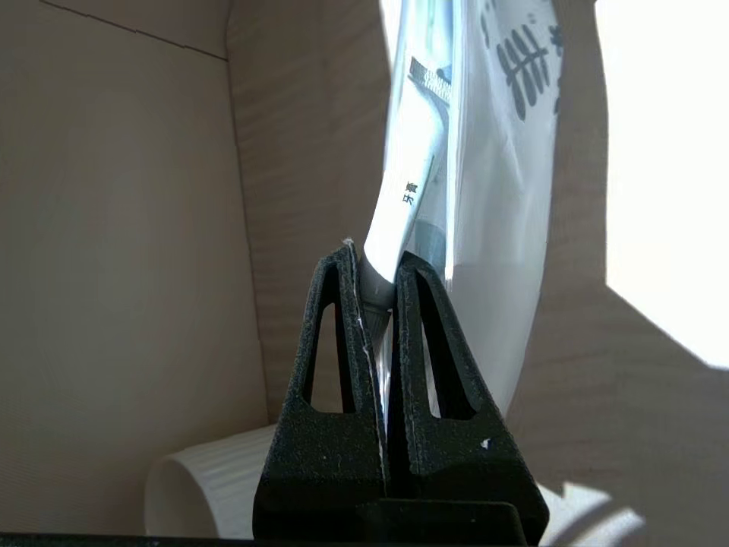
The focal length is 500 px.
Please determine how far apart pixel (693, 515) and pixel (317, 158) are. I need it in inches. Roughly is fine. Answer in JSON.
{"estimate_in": 10}
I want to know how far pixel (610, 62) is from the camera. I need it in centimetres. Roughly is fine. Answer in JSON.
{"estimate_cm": 21}
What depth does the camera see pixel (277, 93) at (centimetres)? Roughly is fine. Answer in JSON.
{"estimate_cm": 35}
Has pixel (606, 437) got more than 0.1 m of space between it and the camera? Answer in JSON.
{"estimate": true}
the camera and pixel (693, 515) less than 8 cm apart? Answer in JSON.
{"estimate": false}
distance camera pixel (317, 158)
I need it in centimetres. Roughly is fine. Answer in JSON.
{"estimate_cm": 33}
